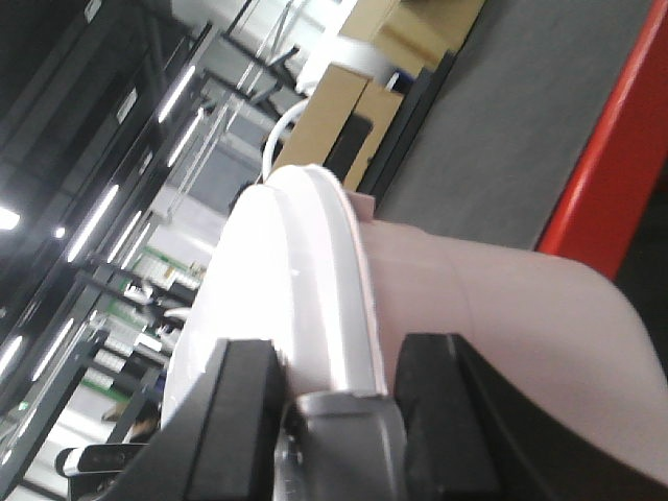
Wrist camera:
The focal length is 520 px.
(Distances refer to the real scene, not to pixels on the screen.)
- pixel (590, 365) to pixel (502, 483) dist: 8.8cm
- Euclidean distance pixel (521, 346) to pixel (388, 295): 3.9cm
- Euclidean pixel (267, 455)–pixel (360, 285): 4.8cm
